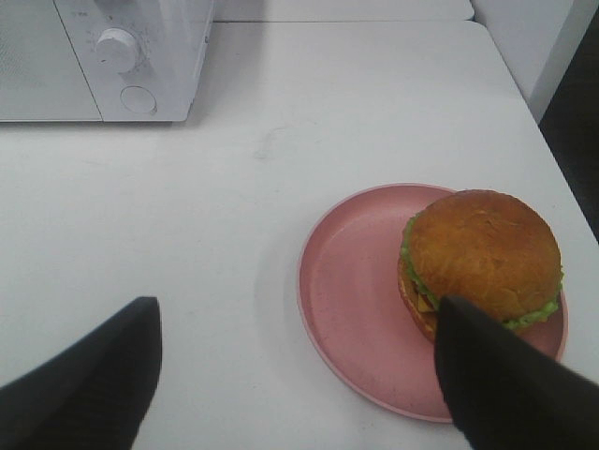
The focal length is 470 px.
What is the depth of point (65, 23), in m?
0.432
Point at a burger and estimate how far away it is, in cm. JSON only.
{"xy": [483, 258], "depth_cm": 29.7}
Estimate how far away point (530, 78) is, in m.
0.572
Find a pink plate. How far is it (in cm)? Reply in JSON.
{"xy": [351, 299], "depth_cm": 38.0}
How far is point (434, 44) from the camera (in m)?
0.637
